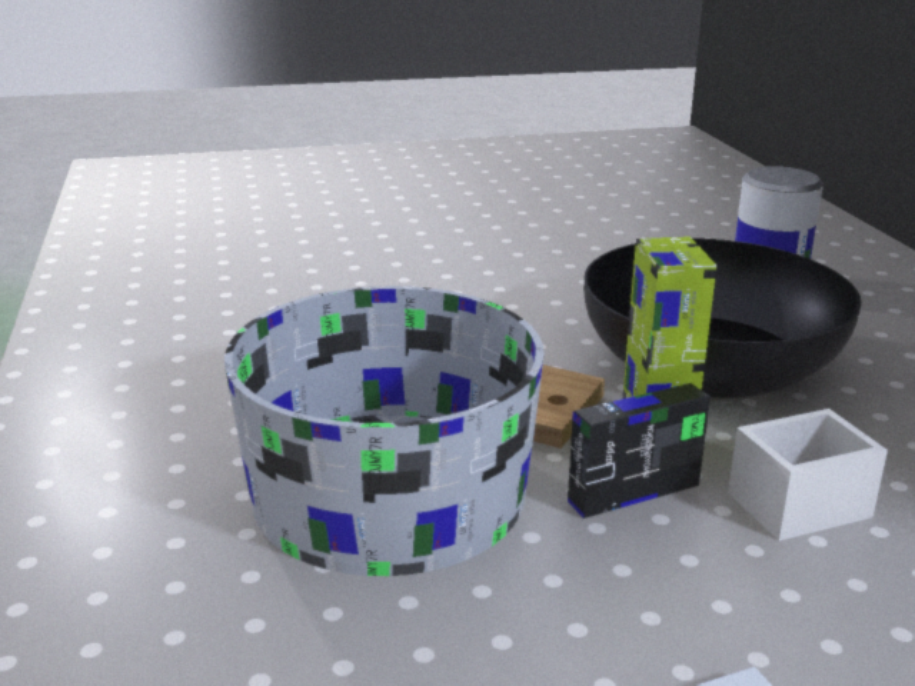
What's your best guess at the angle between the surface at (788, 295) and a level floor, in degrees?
61 deg
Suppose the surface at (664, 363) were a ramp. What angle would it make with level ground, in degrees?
90 deg
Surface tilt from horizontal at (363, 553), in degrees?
85 deg
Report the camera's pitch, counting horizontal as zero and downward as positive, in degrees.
26 deg
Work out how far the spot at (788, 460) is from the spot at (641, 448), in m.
0.11 m
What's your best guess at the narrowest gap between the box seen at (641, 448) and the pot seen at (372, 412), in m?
0.02 m
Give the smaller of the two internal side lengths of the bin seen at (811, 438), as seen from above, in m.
0.05 m
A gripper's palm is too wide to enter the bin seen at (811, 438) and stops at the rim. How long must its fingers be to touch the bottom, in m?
0.05 m
